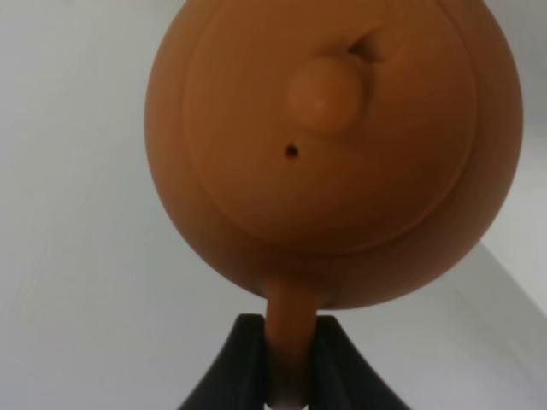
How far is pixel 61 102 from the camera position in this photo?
31.9 cm

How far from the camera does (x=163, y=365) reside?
34.3 centimetres

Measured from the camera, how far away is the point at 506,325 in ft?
0.956

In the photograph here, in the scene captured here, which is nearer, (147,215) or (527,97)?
(527,97)

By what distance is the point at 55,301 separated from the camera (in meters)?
0.327

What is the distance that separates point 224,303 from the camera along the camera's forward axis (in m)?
0.334

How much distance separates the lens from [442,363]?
0.298 meters

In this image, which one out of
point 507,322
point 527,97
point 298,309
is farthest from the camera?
point 507,322

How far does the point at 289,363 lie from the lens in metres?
0.099

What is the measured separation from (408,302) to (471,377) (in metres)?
0.053

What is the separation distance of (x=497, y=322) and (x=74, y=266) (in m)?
0.253

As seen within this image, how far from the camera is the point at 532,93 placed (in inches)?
7.67

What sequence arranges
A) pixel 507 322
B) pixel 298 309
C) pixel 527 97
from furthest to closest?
pixel 507 322 > pixel 527 97 > pixel 298 309

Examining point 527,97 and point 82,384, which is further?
point 82,384

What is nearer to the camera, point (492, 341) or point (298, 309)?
point (298, 309)

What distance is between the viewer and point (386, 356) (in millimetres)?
300

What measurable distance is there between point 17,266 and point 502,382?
295 mm

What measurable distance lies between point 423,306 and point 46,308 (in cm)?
22.9

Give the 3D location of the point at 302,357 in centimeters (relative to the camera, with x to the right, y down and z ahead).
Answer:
(0.6, 2.9, 9.9)

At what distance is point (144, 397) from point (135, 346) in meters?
0.037

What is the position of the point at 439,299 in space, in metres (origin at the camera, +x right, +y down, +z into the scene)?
(0.096, 0.056, 0.300)

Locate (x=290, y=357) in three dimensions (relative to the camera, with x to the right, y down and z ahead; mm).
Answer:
(3, 29, 98)

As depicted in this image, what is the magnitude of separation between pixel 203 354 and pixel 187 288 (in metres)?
0.046
